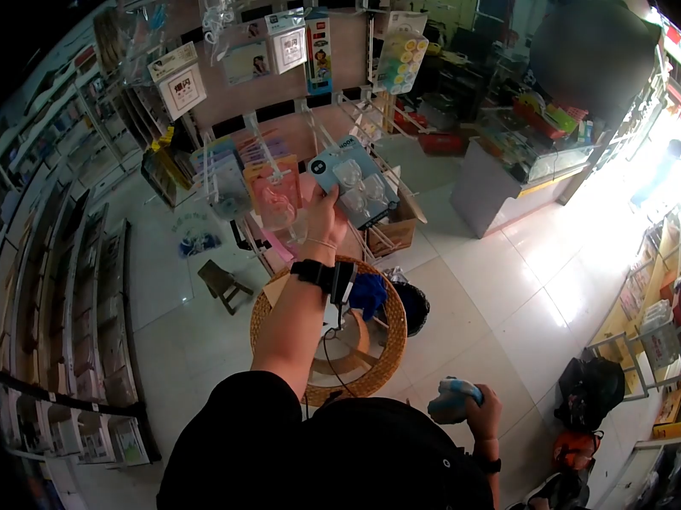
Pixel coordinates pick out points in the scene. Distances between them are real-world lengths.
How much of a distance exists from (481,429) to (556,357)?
138.3cm

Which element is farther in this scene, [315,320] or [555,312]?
[555,312]

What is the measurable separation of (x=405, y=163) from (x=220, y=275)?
5.476 feet

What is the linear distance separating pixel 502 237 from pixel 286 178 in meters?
1.776

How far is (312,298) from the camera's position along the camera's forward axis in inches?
16.05

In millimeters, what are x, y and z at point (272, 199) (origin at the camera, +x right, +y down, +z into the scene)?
(-124, -101, 460)

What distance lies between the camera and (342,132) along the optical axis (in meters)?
0.562

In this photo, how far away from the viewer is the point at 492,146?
49.75 inches

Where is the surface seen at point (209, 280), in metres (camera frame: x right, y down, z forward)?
(-0.835, 0.150, 1.513)

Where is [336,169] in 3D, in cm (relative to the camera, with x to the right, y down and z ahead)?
(-0.9, -15.3, 45.2)

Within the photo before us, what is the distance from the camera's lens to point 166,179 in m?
0.562

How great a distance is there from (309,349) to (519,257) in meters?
1.790

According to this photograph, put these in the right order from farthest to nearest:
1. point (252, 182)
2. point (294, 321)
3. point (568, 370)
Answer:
point (568, 370) > point (252, 182) > point (294, 321)

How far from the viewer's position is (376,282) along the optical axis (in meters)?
0.931

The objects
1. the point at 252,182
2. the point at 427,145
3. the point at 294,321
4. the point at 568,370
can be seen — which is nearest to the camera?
the point at 294,321

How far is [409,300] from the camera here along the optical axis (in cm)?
120.2

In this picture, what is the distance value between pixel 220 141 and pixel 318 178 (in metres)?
0.227

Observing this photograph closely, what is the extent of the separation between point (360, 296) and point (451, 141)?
191.9 centimetres

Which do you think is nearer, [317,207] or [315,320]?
[315,320]

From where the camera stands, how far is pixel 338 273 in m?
0.417

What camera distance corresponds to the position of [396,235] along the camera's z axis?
1209 millimetres

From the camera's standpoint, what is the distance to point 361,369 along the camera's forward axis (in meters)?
1.060

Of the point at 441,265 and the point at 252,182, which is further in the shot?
the point at 441,265
